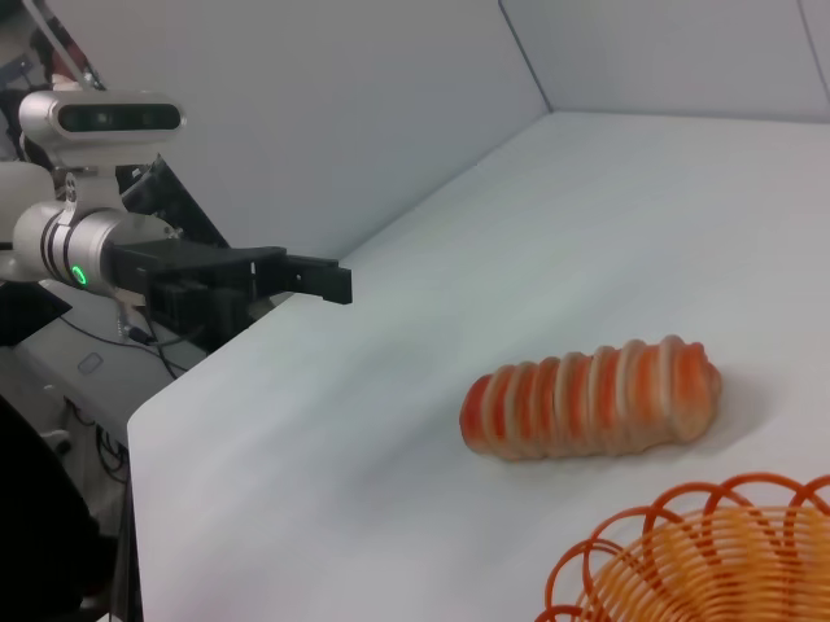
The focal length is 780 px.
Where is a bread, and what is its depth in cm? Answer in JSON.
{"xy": [590, 398], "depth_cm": 39.4}
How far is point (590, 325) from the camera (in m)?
0.519
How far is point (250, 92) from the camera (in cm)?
80.3
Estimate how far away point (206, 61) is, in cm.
78.1
